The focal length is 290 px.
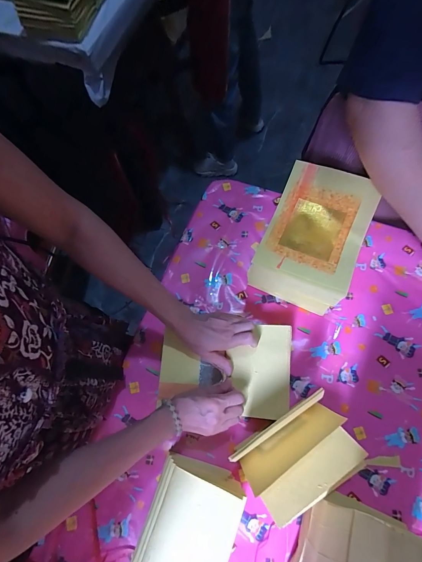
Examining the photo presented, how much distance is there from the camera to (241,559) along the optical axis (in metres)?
0.434

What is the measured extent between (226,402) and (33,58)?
3.511 ft

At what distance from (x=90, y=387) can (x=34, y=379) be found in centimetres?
17.7

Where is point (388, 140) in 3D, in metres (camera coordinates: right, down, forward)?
(0.237, -0.183, 0.415)

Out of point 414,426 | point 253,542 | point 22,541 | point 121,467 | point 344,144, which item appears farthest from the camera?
point 344,144

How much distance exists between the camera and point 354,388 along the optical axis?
53.2 cm

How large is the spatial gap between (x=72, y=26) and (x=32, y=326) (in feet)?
2.870

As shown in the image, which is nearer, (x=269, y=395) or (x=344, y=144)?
(x=269, y=395)

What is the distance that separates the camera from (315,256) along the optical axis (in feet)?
1.663

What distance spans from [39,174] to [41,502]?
0.349m

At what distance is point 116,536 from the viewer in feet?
1.488

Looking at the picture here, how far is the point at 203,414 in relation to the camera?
0.435 meters

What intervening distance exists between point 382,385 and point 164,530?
0.445 meters

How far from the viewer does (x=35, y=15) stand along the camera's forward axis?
81.5cm

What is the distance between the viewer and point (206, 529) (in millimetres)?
368

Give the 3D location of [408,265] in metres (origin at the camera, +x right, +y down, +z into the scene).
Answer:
(0.408, -0.029, 0.611)

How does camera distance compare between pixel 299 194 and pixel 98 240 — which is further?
pixel 299 194

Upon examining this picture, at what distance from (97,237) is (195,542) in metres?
0.435

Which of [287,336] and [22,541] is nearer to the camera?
[22,541]

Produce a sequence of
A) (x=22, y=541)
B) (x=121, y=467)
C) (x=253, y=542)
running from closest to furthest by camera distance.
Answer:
(x=22, y=541) < (x=121, y=467) < (x=253, y=542)

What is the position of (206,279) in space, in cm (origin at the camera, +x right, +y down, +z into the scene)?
(-0.9, 0.1, 63.5)

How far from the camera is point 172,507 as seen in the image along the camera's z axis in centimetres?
38.6

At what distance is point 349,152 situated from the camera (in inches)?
25.81
